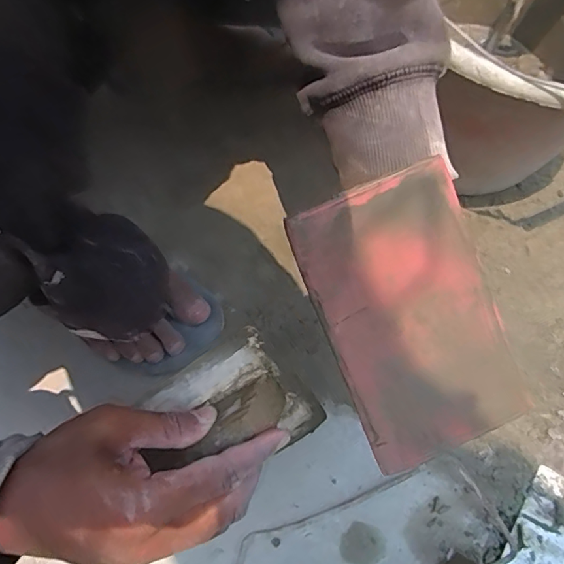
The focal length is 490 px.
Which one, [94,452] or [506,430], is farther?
[506,430]

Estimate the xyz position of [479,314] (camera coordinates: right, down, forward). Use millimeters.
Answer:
(102, 17, 252)

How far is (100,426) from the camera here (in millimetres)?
259

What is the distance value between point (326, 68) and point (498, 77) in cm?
15.3

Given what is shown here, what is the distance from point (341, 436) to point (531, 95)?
315 millimetres

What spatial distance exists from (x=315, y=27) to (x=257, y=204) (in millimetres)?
268

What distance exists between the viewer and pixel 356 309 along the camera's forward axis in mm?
247

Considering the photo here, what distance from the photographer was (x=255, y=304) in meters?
0.495

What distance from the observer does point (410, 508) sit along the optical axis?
41.8 centimetres

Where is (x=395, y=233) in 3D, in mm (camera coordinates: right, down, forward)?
(56, -24, 240)

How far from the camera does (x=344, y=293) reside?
0.803 feet

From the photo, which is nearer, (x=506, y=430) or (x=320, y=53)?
(x=320, y=53)

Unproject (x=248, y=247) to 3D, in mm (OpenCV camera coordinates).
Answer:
(-36, -37, 524)

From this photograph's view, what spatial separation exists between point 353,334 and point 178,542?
14.4 cm

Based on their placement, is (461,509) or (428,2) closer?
(428,2)

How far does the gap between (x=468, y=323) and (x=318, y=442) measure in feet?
0.775

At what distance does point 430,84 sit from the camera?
0.278m

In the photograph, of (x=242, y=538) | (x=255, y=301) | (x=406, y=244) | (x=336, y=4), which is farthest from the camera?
(x=255, y=301)

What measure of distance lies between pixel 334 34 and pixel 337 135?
0.053 metres

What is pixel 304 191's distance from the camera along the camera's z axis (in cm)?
54.9

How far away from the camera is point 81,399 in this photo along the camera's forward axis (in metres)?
0.464

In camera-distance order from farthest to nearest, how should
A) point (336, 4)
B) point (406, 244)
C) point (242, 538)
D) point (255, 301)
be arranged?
1. point (255, 301)
2. point (242, 538)
3. point (336, 4)
4. point (406, 244)

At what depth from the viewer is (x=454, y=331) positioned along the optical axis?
0.254 m
